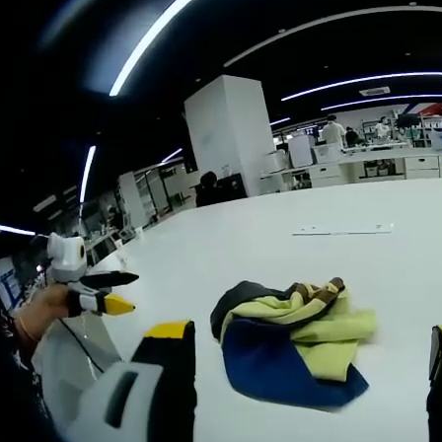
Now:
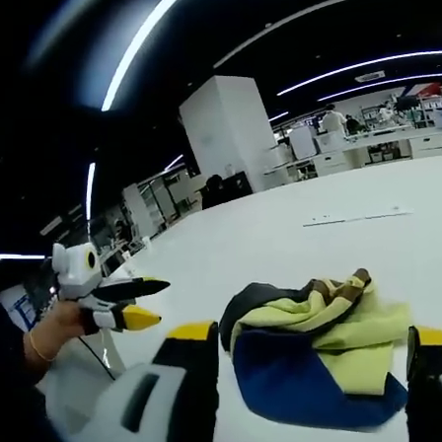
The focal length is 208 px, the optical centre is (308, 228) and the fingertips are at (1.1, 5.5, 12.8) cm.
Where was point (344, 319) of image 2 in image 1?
[319, 317]
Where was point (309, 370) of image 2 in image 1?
[286, 357]
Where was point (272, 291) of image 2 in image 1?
[260, 289]
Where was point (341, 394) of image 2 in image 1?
[312, 378]
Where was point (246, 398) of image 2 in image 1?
[231, 378]
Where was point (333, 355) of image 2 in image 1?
[307, 347]
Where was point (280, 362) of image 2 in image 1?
[263, 348]
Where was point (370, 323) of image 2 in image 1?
[341, 322]
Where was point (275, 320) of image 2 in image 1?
[261, 313]
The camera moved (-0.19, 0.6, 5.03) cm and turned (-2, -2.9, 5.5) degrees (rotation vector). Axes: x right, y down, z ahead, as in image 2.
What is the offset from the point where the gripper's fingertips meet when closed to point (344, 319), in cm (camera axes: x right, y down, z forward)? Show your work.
In image 1: (319, 317)
Lens distortion: small
Without the rotation = (319, 317) rotated by (2, 2.9, -5.5) degrees = (337, 307)
Shift in y = 307 − 319 = -12 px
Pixels from centre = 307 − 228 = 79 px
Depth = (focal length × move down − pixels from centre × move ahead) / shift = (208 × 0.6 − 79 × 5.03) / (-12) = (124.8 − 397.37) / (-12) = -272.57 / (-12) = 22.7 cm
Right of the camera ≈ 4.3 cm
Down from the camera ≈ 10.7 cm
Offset = (right, down, depth) − fingertips = (4.3, 10.7, 22.7) − (1.1, 5.5, 12.8) = (3.2, 5.2, 9.9) cm
Would closing now pinch that exact spot? no
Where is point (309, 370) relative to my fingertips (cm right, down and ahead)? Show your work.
In image 1: (286, 357)
Lens distortion: too large to triangulate
Estimated depth ≈ 18.3 cm
Right of the camera ≈ 0.1 cm
Down from the camera ≈ 14.9 cm
Offset = (right, down, depth) − fingertips = (0.1, 14.9, 18.3) − (1.1, 5.5, 12.8) = (-1.0, 9.4, 5.5) cm
Would closing now pinch that exact spot? no
